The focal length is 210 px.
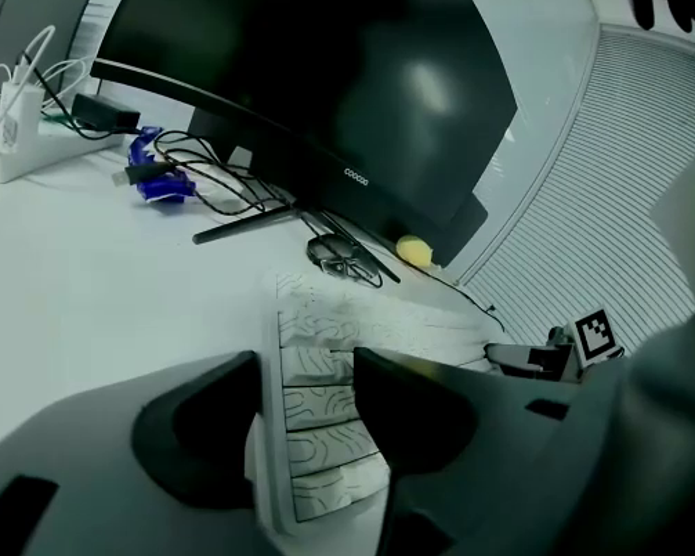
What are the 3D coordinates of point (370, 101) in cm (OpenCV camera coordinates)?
(3.5, -19.9, 19.0)

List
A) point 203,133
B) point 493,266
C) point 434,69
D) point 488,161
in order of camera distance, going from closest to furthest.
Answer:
1. point 434,69
2. point 203,133
3. point 488,161
4. point 493,266

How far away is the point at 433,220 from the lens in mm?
417

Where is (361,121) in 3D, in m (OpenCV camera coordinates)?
(0.022, -0.180, 0.202)

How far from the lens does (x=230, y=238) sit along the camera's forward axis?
0.182 metres

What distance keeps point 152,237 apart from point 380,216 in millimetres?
451

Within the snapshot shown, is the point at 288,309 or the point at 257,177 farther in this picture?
the point at 257,177

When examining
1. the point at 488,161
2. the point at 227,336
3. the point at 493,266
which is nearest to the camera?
the point at 227,336

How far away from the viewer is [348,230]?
42.0 cm

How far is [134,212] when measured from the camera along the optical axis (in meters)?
0.118

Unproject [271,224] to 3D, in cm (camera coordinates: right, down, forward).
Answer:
(-9.6, -6.7, 24.5)

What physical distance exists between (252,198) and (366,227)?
1.032 ft

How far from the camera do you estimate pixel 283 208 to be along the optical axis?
0.264 meters

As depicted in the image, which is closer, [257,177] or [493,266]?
[257,177]

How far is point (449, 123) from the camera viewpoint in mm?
266

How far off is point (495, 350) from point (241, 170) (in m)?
0.467

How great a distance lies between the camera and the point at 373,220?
489mm

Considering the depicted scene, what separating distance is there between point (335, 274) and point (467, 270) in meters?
0.822

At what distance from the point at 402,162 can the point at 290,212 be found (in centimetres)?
18.1

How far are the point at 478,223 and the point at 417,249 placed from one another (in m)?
0.319

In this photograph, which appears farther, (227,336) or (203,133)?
(203,133)

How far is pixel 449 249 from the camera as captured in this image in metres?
0.673

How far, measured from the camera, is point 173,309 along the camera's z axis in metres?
0.107
